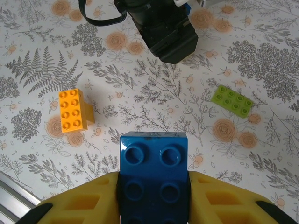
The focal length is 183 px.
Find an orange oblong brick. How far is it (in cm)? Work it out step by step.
Location: (72, 109)
Edges: (72, 89), (78, 130)
Size in the image = sqrt((78 - 72)^2 + (130 - 89)^2) = 41 px
Physical size ≈ 6.3 cm
Depth = focal length * physical size / size in the image = 183 * 6.3 / 41 = 28.1 cm
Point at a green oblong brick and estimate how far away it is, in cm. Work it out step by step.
Location: (232, 100)
Edges: (215, 91), (249, 110)
Size in the image = sqrt((249 - 215)^2 + (110 - 91)^2) = 39 px
Physical size ≈ 6.3 cm
Depth = focal length * physical size / size in the image = 183 * 6.3 / 39 = 29.6 cm
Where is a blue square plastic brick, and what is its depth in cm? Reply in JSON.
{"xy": [154, 163], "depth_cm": 8.3}
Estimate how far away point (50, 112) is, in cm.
33.1
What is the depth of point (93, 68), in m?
0.34
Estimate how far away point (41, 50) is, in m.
0.36
